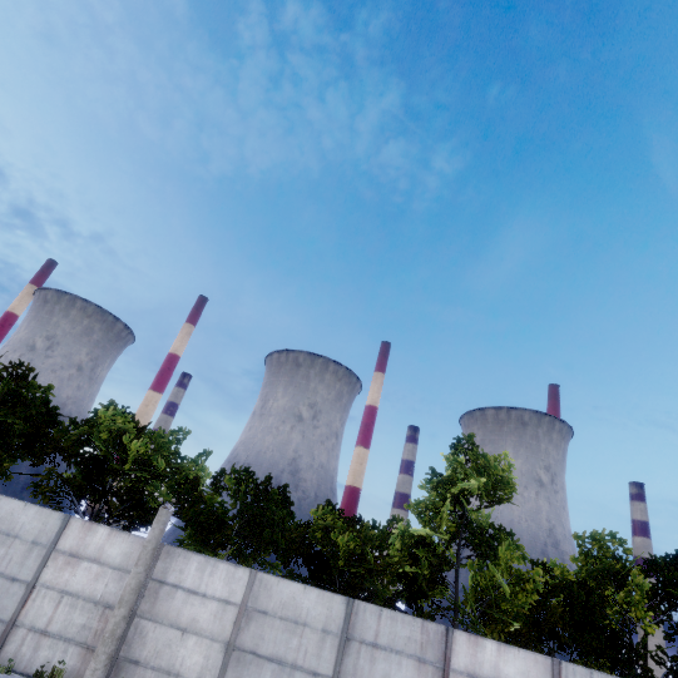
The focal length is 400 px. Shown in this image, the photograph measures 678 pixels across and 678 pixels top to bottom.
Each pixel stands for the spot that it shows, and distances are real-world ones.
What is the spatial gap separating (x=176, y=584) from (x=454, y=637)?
798cm

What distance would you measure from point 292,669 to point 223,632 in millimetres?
2090

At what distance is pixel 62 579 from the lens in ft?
36.1

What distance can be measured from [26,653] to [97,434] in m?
7.98

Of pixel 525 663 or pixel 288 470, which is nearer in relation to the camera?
pixel 525 663

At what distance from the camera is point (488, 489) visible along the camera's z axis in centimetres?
1438

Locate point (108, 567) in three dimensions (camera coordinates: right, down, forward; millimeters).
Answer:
(-6641, 6714, 11197)

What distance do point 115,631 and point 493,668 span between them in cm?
992

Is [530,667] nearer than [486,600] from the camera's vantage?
Yes

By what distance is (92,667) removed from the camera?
915 cm

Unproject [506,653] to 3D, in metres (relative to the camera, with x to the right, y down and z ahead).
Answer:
(4.64, 8.84, 10.69)

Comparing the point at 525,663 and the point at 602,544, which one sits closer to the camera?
the point at 525,663

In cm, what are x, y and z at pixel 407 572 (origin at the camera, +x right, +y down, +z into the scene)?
(241, 834, 1366)

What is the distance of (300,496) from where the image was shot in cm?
7306

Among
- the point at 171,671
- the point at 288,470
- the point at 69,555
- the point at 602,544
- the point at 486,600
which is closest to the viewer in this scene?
the point at 171,671

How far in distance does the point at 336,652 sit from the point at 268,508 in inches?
254

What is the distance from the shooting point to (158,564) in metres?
11.3

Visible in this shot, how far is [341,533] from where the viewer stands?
46.9 feet

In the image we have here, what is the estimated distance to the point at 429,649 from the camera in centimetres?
1067

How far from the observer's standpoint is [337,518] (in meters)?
16.4

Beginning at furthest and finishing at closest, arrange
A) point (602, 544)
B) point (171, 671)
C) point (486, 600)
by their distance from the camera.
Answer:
point (602, 544), point (486, 600), point (171, 671)

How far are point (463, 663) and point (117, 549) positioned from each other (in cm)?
1028

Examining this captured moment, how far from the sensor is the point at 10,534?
37.7ft
